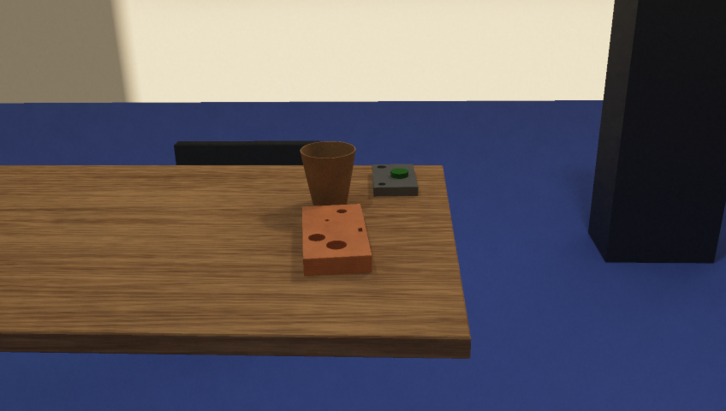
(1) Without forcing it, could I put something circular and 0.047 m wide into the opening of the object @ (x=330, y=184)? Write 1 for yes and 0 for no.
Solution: 1
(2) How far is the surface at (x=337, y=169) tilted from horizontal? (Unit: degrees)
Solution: 80
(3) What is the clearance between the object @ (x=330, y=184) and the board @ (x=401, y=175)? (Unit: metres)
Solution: 0.046
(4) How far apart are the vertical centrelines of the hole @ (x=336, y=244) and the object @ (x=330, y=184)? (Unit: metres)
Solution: 0.221
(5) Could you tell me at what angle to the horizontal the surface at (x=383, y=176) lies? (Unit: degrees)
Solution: 0
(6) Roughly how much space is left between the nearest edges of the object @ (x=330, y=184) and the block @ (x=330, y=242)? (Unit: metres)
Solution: 0.039
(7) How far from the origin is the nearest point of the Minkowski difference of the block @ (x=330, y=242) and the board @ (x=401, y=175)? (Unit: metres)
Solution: 0.097
